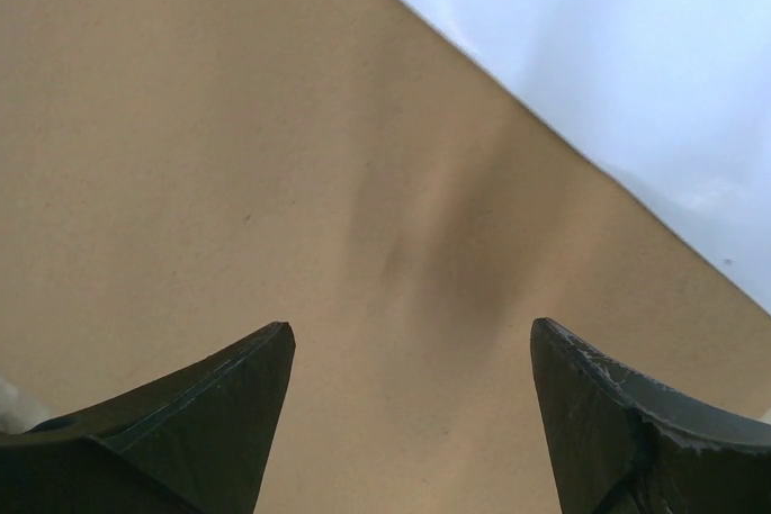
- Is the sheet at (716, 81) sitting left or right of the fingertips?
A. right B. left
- A
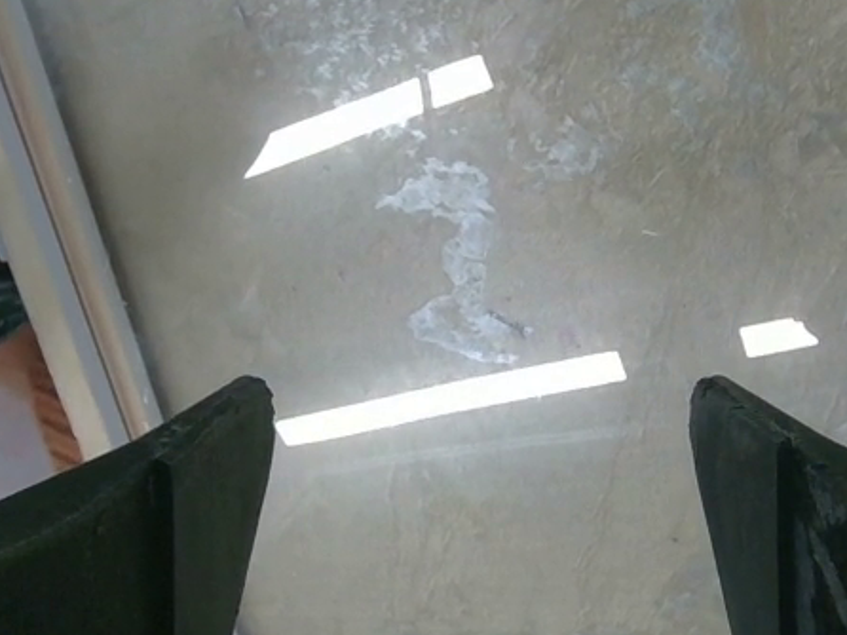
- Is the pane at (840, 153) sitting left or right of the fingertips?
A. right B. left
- A
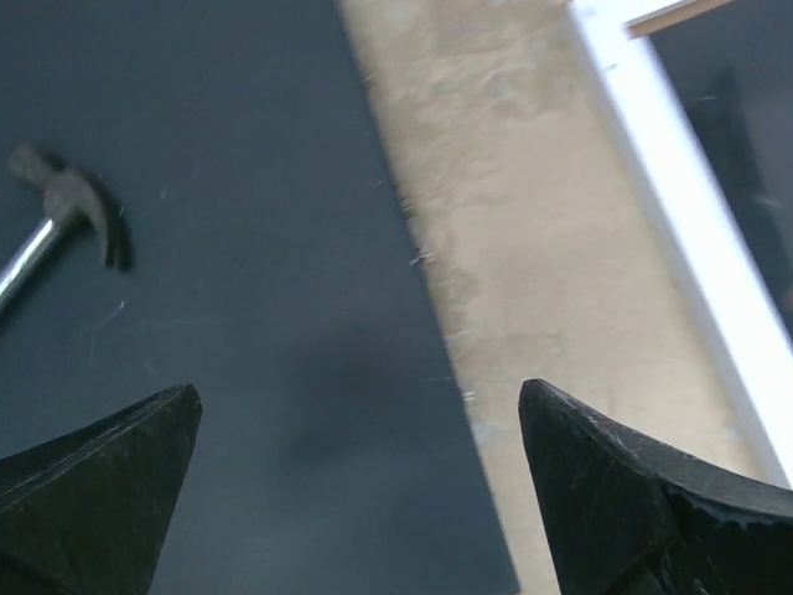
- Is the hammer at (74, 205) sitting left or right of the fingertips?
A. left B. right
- A
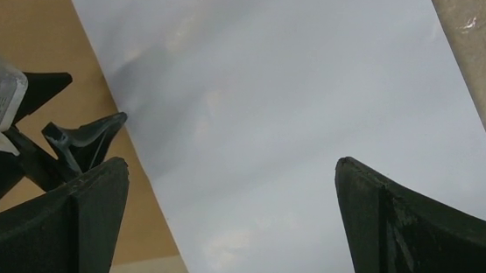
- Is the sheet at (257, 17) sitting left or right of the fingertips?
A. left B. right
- B
